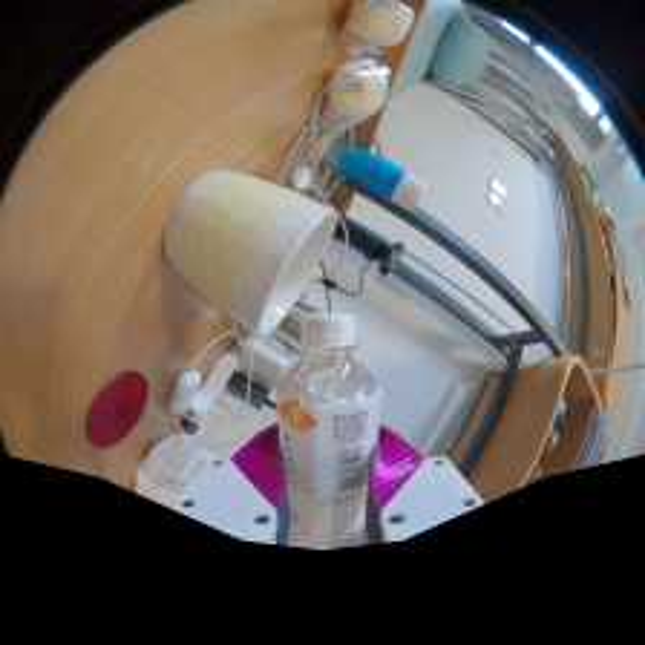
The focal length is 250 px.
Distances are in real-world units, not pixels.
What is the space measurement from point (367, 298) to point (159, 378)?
41.5cm

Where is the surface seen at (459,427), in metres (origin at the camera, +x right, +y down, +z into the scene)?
(0.312, 0.246, 0.482)

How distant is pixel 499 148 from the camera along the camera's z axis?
713 millimetres

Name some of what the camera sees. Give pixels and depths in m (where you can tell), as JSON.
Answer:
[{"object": "white cup", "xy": [249, 243], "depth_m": 0.108}, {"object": "dark frame rail", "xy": [479, 260], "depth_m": 0.323}, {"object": "clear plastic water bottle", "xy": [332, 427]}, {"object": "wooden table", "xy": [131, 131]}]

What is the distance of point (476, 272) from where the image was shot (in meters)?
0.336

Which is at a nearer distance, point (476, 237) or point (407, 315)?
point (407, 315)

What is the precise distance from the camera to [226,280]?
0.382 ft

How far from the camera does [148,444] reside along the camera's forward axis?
8.97 inches

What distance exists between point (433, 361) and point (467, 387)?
12.3cm

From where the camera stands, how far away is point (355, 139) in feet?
0.869

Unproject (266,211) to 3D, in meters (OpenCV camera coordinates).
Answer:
(-0.028, -0.052, 0.110)

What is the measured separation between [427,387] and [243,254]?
503mm

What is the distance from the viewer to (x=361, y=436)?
9.7 centimetres

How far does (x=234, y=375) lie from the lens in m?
0.369

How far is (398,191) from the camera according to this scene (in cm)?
24.7

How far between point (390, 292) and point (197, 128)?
486mm

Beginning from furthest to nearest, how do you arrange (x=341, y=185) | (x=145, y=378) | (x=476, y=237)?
(x=476, y=237), (x=341, y=185), (x=145, y=378)

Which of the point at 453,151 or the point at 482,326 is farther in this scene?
the point at 453,151
